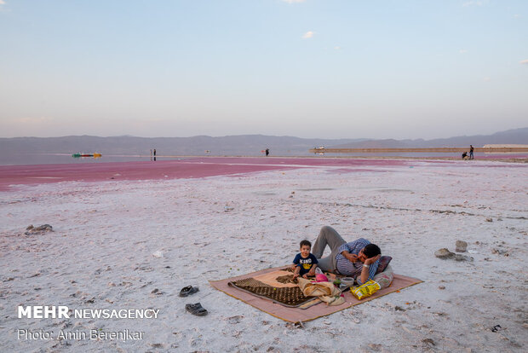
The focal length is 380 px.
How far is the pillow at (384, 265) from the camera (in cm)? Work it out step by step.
Endpoints: (387, 255), (376, 274)
True size ≈ 32.7 cm
Size in pixels = sqrt((387 - 376)^2 + (274 - 255)^2) = 22 px
Distance from the camera = focal length * true size / size in pixels = 380 * 32.7 / 22 = 564.8 cm
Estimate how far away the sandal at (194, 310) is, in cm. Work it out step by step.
Endpoints: (185, 309), (206, 309)
True size ≈ 26.2 cm
Size in pixels = 206 - 185 = 21 px
Distance from the camera = focal length * true size / size in pixels = 380 * 26.2 / 21 = 474.1 cm
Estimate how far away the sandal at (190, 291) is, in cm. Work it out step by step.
Endpoints: (178, 294), (198, 287)
True size ≈ 29.0 cm
Size in pixels = sqrt((198 - 178)^2 + (294 - 287)^2) = 21 px
Distance from the camera = focal length * true size / size in pixels = 380 * 29.0 / 21 = 524.8 cm
